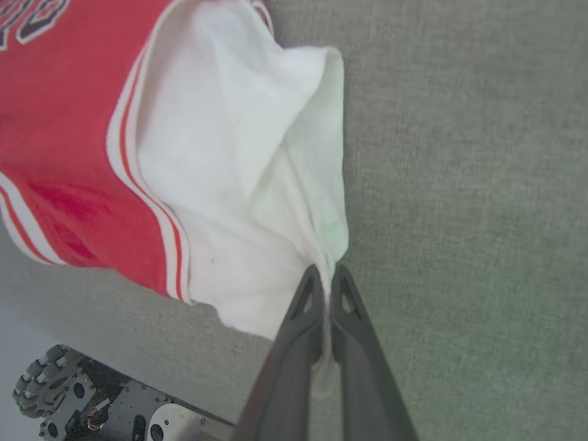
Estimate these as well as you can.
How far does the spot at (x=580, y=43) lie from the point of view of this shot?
0.090 meters
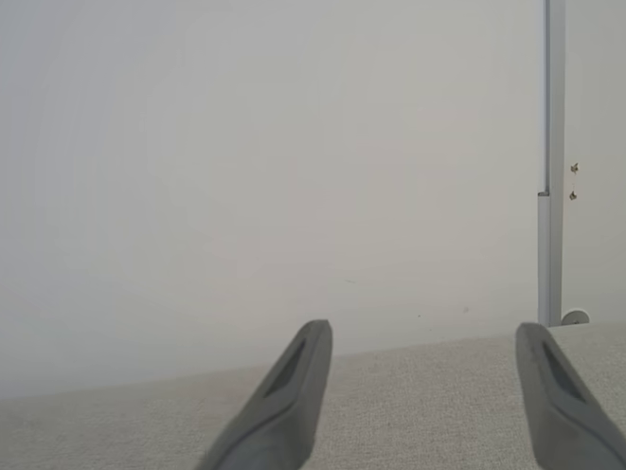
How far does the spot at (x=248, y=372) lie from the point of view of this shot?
0.474 meters
